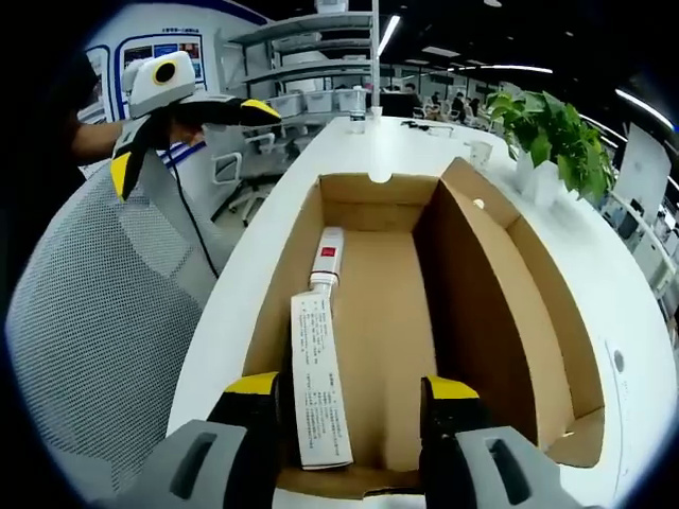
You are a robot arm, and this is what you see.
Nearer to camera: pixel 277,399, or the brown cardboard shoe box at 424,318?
pixel 277,399
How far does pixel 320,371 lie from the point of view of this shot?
approximately 0.119 meters
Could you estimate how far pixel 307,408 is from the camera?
approximately 0.102 meters
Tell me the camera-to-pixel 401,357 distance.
approximately 0.187 meters
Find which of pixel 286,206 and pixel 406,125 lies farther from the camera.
pixel 406,125
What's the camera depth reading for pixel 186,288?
approximately 0.229 meters
